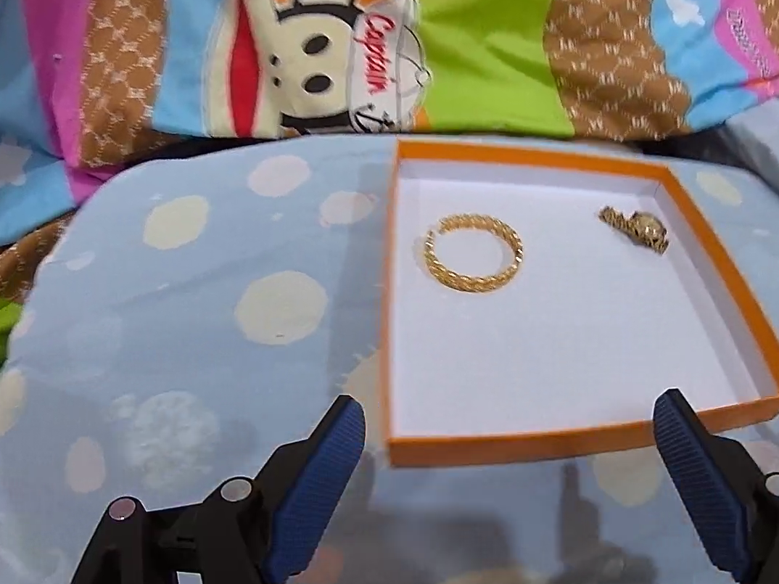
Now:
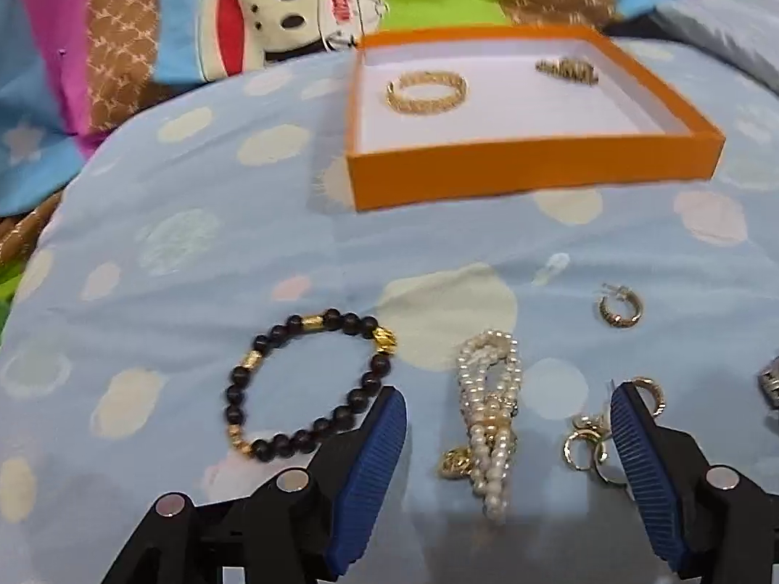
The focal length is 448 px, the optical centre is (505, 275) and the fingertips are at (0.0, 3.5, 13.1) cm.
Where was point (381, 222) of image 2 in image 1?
[419, 485]
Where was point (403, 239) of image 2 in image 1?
[446, 517]
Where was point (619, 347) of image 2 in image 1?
out of view
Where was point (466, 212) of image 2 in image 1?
[517, 485]
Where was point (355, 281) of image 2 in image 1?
[394, 568]
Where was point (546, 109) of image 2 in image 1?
[608, 292]
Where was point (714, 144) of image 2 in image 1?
out of view
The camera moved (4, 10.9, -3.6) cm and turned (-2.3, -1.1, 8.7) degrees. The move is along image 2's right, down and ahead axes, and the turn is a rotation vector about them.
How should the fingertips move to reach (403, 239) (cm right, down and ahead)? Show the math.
Match in image 1: (446, 517)
Lens distortion: too large to triangulate
Depth ~ 20.0 cm
Right of the camera = (x - centre x) * depth / focal length = (403 - 505) * 20.0 / 448 = -4.6 cm
Down from the camera = (y - centre y) * depth / focal length = (239 - 275) * 20.0 / 448 = -1.6 cm
From the fingertips = (right, down, depth) - fingertips = (-4.6, -1.6, 20.0) - (0.0, 3.5, 13.1) = (-4.6, -5.1, 6.9) cm
Between the fingers? no
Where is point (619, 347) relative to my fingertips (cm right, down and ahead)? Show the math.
Match in image 1: out of view, so can't triangulate
Depth ~ 16.7 cm
Right of the camera ~ 4.4 cm
Down from the camera ~ 2.8 cm
From the fingertips = (right, down, depth) - fingertips = (4.4, 2.8, 16.7) - (0.0, 3.5, 13.1) = (4.4, -0.7, 3.6) cm
Between the fingers? no
